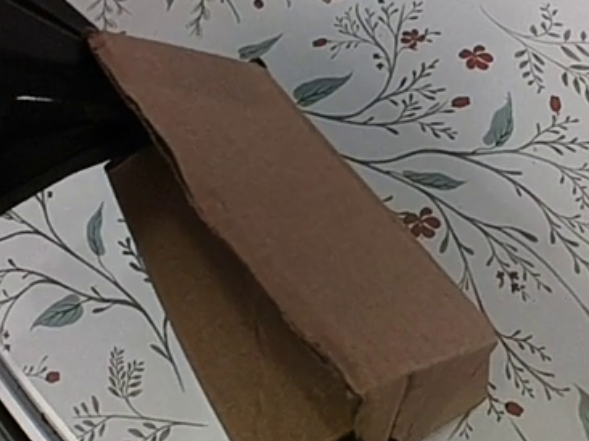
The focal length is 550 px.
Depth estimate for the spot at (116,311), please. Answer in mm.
257 millimeters
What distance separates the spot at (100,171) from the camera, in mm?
284 millimeters
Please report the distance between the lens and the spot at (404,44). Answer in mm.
277 millimeters
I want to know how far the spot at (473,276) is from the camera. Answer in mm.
232 millimeters
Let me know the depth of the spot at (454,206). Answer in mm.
244 millimeters
